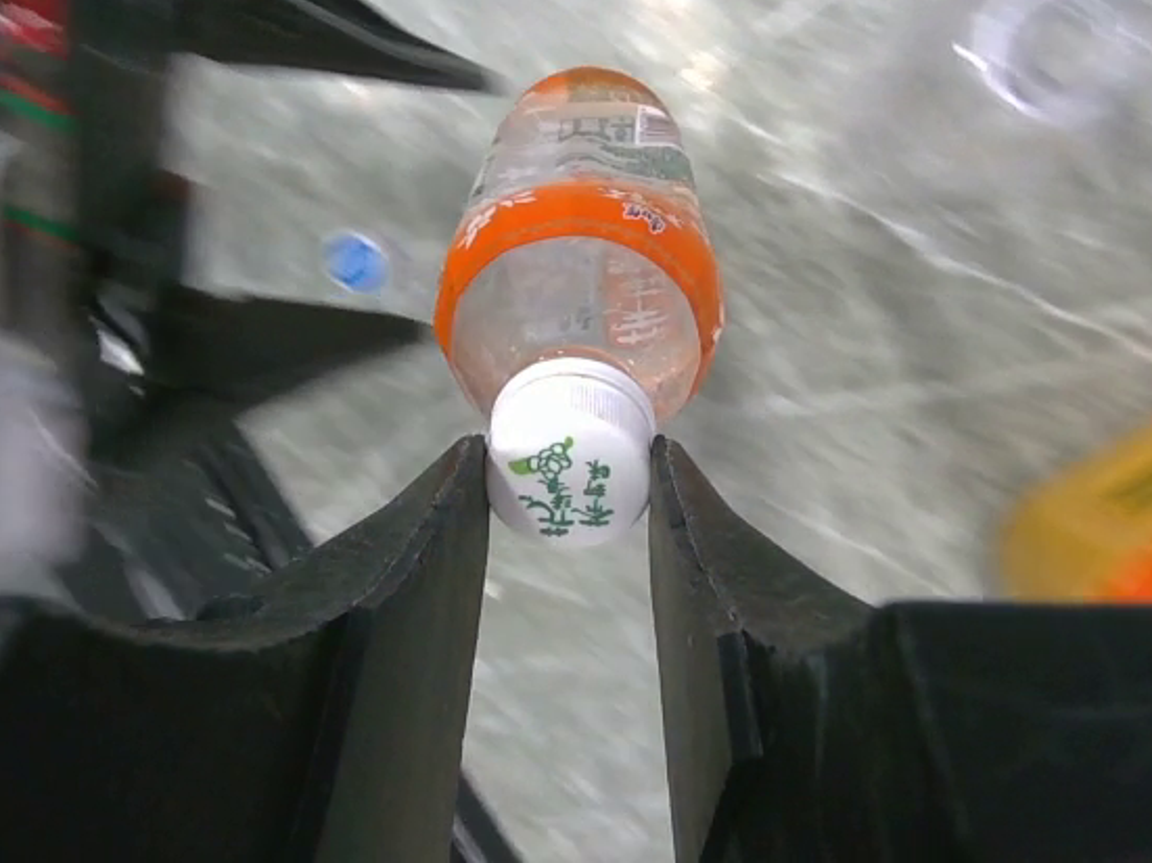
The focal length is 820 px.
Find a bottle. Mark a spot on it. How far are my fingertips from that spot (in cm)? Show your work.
Where the fingertips would meet: at (567, 458), depth ≈ 14.9 cm
Bottle: at (578, 318), depth ≈ 16.2 cm
Ahead = object depth − fingertip depth = 16.2 − 14.9 = 1.3 cm
Right of the fingertips ≈ 0.2 cm
Down from the fingertips ≈ -2.6 cm
Distance = √(ahead² + right² + down²) = √(1.3² + 0.2² + (-2.6)²) = 2.9 cm
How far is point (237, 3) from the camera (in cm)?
17.9
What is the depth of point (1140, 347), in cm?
38.2
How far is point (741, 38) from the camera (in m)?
0.380
